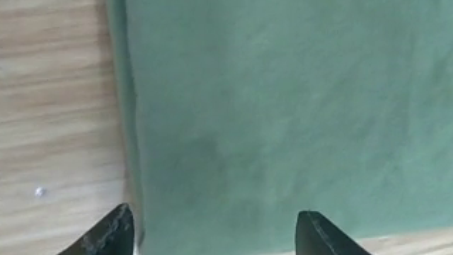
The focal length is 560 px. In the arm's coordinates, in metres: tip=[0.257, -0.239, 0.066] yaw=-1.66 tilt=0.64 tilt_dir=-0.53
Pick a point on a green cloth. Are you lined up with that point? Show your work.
Green cloth: pixel (381, 12)
Spot straight below the gripper: (172, 158)
Error right in the picture ≈ 0.079 m
Error up in the picture ≈ 0.050 m
Picture right, in the arm's axes = (cos(yaw), sin(yaw)) = (cos(-1.66), sin(-1.66)) = (-0.089, -0.996)
Picture up, in the arm's axes = (-sin(yaw), cos(yaw)) = (0.996, -0.089)
Move = error right × picture right + error up × picture up = 0.079 × (-0.089, -0.996) + 0.050 × (0.996, -0.089) = (0.043, -0.083) m
Goal = tip + move = (0.257, -0.239) + (0.043, -0.083) = (0.300, -0.322) m
Distance to move = √(0.043² + (-0.083)²) = 0.093 m
Lined up (within 0.02 m)? 0.093 ≥ 0.02, so no
